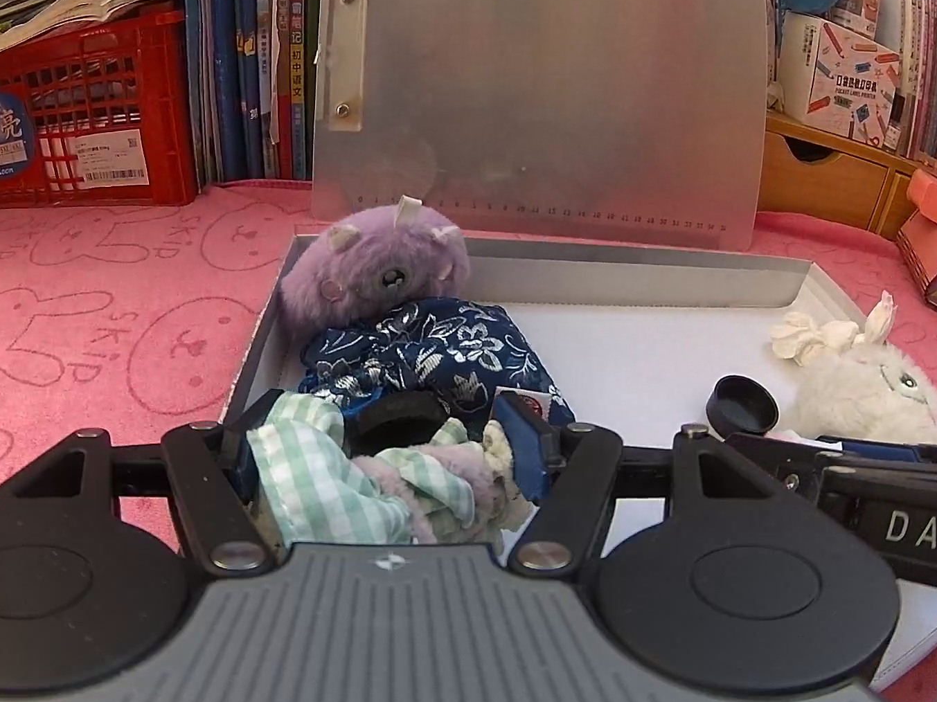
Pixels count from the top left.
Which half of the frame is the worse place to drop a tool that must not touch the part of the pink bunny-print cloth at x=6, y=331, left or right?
left
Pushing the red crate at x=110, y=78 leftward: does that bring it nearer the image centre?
no
